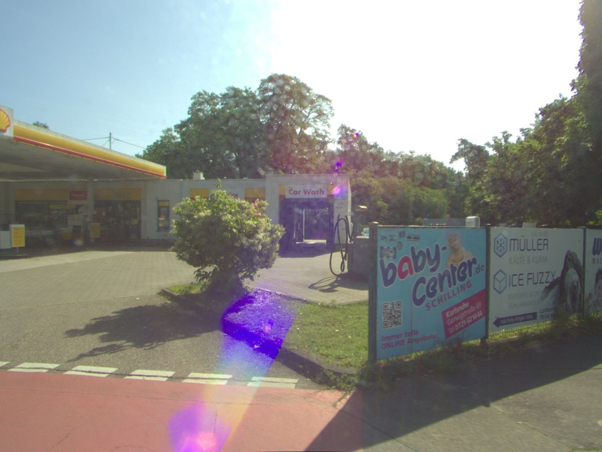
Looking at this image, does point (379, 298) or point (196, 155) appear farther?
point (196, 155)

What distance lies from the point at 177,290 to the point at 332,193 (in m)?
15.0

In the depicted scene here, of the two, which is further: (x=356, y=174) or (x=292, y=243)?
(x=356, y=174)

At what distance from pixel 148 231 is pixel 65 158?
28.0 feet

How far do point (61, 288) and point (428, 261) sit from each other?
10.1 m

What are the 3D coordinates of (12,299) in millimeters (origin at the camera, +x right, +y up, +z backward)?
(-6982, -1702, -8921)

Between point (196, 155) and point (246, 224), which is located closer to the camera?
point (246, 224)

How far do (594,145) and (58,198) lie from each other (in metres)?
32.3

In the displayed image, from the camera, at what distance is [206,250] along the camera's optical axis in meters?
7.19

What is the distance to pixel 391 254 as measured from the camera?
4.10m

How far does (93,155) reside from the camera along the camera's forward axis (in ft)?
64.1

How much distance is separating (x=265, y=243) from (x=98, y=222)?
919 inches

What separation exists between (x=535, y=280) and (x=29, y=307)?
9.57 metres

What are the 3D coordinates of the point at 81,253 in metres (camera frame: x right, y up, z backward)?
(-11.60, -1.41, -19.51)

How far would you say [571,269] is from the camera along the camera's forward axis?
5811 millimetres

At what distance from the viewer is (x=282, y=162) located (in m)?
50.1

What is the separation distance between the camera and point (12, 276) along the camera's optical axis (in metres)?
11.9

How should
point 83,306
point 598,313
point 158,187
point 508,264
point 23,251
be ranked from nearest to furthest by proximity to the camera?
point 508,264, point 598,313, point 83,306, point 23,251, point 158,187

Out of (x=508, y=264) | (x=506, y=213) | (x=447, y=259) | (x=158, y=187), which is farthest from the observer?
(x=158, y=187)

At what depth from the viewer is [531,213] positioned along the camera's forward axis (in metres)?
22.5

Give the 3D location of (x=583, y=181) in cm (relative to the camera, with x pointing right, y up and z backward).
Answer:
(991, 150, -1300)

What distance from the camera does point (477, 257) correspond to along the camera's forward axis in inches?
188

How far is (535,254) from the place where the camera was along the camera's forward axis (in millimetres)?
5398
